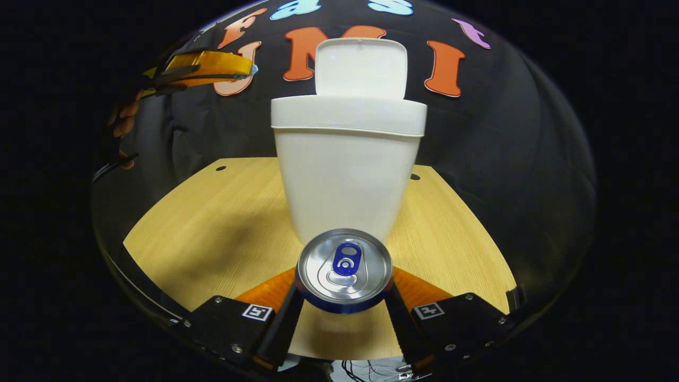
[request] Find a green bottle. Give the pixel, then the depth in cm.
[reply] This image doesn't seem to have a green bottle in it.
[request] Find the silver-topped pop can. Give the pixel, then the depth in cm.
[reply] [344, 270], 9.3 cm
